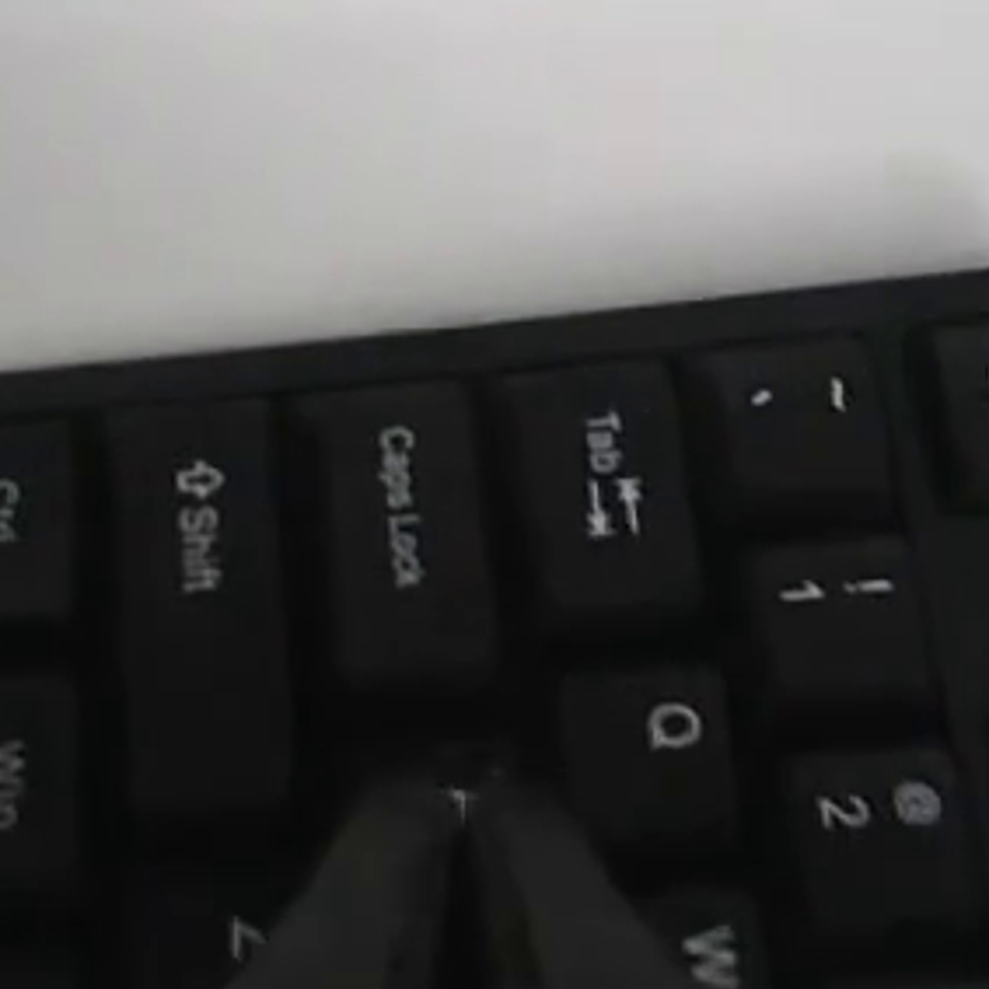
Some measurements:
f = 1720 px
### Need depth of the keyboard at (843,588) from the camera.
Around 15.3 centimetres.

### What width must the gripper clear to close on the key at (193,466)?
Around 1.5 centimetres.

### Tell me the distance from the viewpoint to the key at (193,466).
Around 15.9 centimetres.

